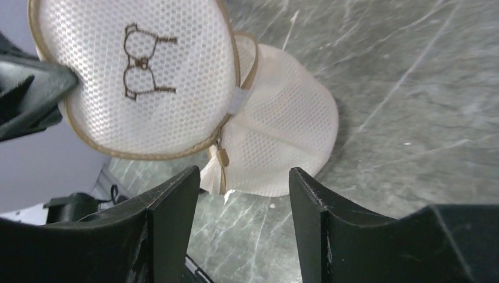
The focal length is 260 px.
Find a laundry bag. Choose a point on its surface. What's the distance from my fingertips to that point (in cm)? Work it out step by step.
Where the fingertips would meet: at (244, 172), depth ≈ 14.9 cm
Laundry bag: at (188, 89), depth ≈ 20.6 cm
Forward = object depth - fingertip depth = 20.6 - 14.9 = 5.7 cm
Right of the fingertips ≈ -4.8 cm
Down from the fingertips ≈ -5.9 cm
Straight-line distance = sqrt(forward^2 + right^2 + down^2) = sqrt(5.7^2 + (-4.8)^2 + (-5.9)^2) = 9.5 cm
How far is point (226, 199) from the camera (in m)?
0.390
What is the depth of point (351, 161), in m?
0.283
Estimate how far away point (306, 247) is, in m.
0.100
